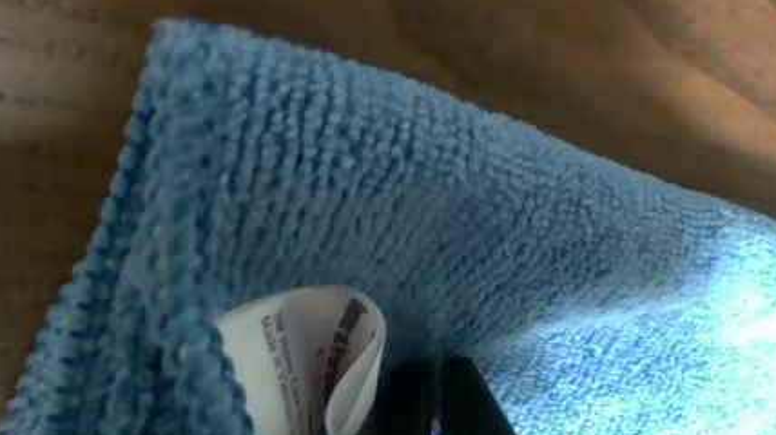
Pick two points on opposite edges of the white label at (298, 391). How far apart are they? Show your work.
True size ≈ 1.7 cm
Opposite edges: (246, 405), (379, 370)
Size in the image = √((379 − 246)² + (405 − 370)²) = 138 px
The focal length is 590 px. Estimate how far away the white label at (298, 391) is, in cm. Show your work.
Depth = focal length × true size ÷ size in the image = 590 × 1.7 ÷ 138 = 7.3 cm
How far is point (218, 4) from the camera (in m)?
0.07
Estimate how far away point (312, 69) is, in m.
0.07
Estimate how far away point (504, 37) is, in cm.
9.1
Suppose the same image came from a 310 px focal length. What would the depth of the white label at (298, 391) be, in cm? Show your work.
Depth = focal length × true size ÷ size in the image = 310 × 1.7 ÷ 138 = 3.8 cm
